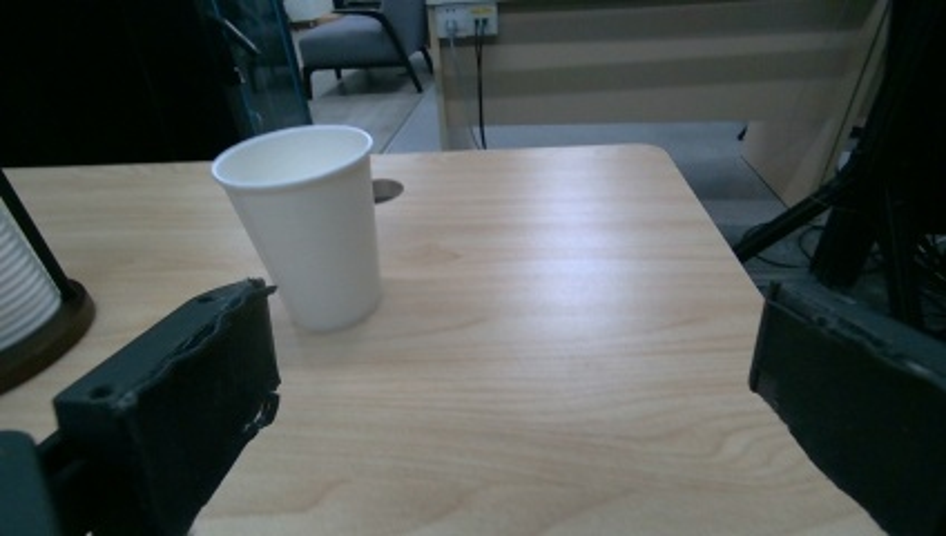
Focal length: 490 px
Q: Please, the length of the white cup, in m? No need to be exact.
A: I'd say 0.11 m.
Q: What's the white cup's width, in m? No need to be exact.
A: 0.06 m wide.
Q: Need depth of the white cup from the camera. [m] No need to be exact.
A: About 0.22 m.
